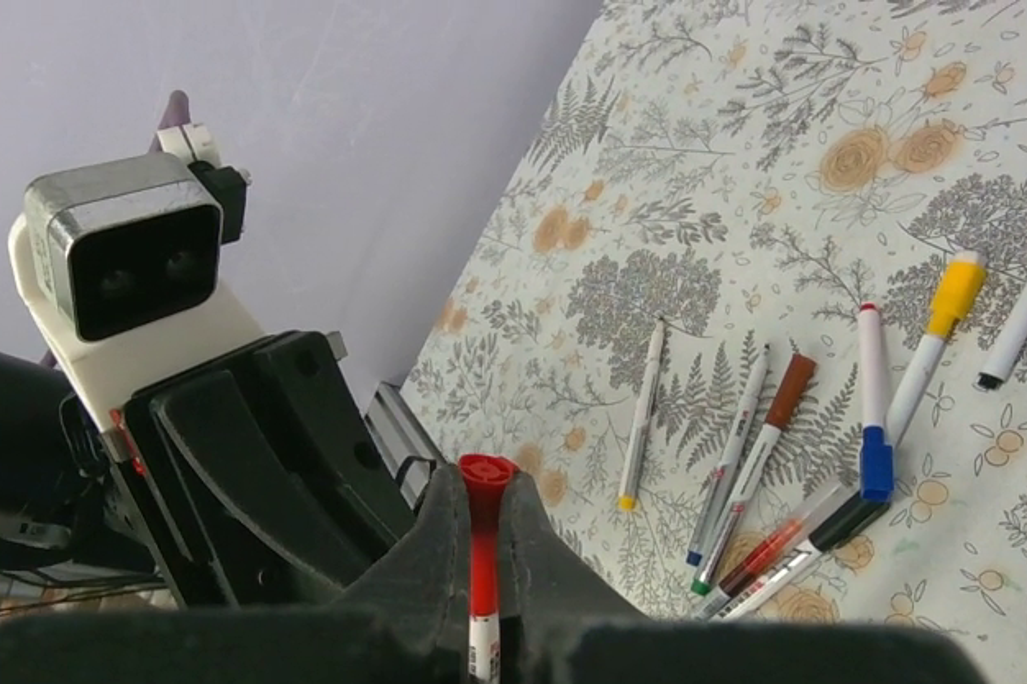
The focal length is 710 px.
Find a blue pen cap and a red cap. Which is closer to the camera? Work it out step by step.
Blue pen cap: pixel (876, 451), depth ≈ 31.8 cm
Red cap: pixel (489, 471), depth ≈ 13.9 cm
Compare the depths: 13.9 < 31.8
Answer: red cap
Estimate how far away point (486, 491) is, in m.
0.131
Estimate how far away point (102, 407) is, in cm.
19.7
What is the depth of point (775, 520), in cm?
37.2
